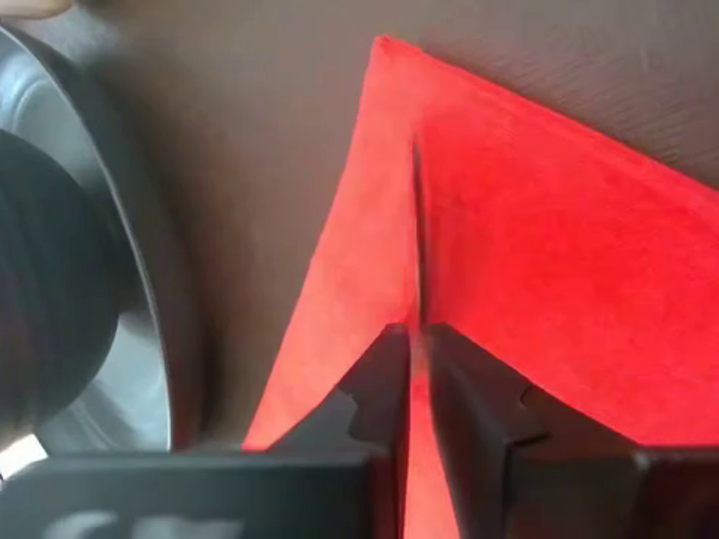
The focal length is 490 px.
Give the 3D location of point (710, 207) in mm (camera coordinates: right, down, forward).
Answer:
(61, -11, 81)

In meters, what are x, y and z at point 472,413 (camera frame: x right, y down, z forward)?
(0.017, 0.022, 0.073)

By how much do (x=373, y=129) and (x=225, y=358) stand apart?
0.129 metres

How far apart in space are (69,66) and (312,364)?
0.151m

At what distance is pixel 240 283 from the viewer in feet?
0.619

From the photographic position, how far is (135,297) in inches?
9.16

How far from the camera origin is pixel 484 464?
6.9 centimetres

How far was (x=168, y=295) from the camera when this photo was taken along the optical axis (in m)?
0.176

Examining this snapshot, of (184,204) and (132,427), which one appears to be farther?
(132,427)

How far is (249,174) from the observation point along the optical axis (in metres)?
0.169

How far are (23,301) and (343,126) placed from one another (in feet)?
0.418

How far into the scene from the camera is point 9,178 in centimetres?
18.2

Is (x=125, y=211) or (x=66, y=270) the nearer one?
(x=125, y=211)

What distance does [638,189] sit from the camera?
0.088 metres

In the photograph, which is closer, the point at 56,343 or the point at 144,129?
the point at 56,343

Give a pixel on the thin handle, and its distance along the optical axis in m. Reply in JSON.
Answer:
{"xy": [417, 238], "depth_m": 0.121}

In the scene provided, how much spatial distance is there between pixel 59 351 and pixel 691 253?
0.202m

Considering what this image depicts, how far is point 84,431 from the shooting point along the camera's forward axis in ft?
1.018
